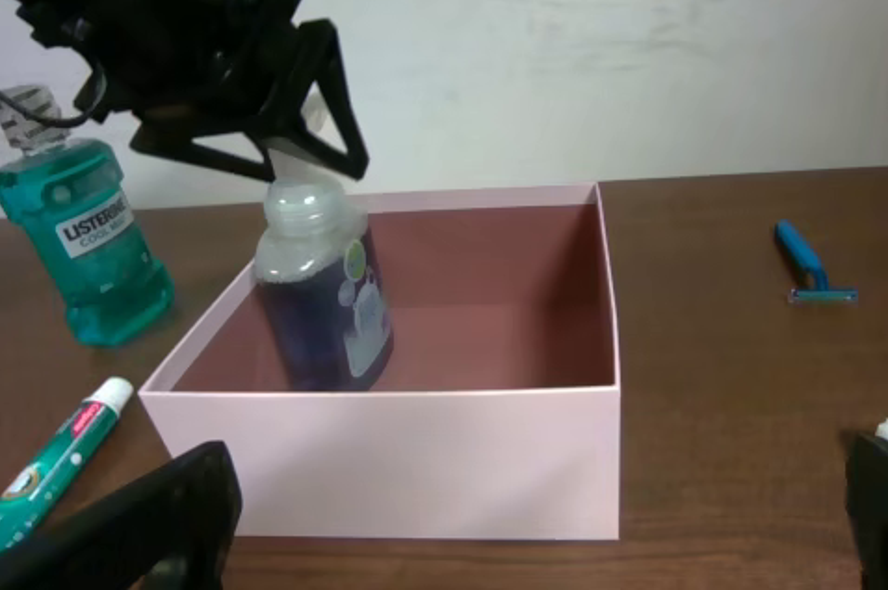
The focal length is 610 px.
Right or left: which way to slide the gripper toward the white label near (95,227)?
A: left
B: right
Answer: A
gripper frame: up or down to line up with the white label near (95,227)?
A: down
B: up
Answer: A
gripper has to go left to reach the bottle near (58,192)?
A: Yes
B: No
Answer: A
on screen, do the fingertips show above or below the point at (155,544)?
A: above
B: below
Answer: A
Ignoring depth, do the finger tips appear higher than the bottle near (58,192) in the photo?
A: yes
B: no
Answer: B
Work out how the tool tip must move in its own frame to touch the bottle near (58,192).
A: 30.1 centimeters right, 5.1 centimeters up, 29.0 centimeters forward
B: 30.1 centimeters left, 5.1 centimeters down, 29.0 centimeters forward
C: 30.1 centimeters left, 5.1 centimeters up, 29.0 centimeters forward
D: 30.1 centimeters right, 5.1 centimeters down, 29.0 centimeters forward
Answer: B
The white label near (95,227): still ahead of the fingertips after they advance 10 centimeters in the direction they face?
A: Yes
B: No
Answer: A
